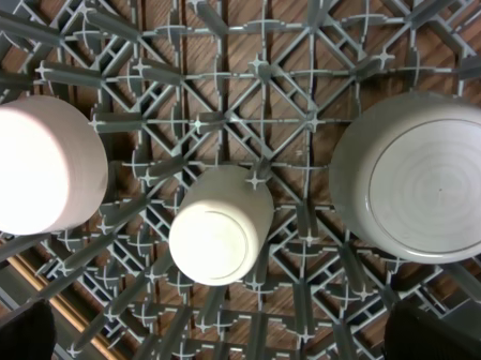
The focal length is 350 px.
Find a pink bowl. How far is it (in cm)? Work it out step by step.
Pixel: (29, 166)
Edges: (14, 101), (47, 232)
Apparent size = √((47 − 14)² + (232 − 101)²) = 135 px
Real size ≈ 10.1 cm
Depth = focal length × real size ÷ apparent size = 350 × 10.1 ÷ 135 = 26.2 cm
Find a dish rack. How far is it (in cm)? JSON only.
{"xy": [307, 64], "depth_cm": 28.2}
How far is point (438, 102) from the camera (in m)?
0.202
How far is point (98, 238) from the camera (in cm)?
32.5
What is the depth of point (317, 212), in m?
0.309
